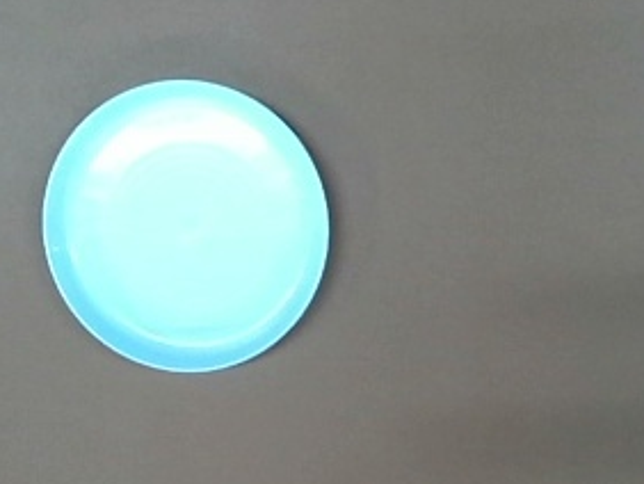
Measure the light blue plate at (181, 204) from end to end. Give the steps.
True span ≈ 18.5 cm
Endpoints: (186, 81), (186, 370)
Apparent span = 370 − 81 = 289 px
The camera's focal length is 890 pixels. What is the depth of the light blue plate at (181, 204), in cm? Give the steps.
Depth = focal length × true span / apparent span = 890 × 18.5 / 289 = 57.0 cm
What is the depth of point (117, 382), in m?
0.609
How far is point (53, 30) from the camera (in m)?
0.565
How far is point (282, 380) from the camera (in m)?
0.601
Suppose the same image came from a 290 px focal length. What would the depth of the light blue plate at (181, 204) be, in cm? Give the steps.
Depth = focal length × true span / apparent span = 290 × 18.5 / 289 = 18.6 cm
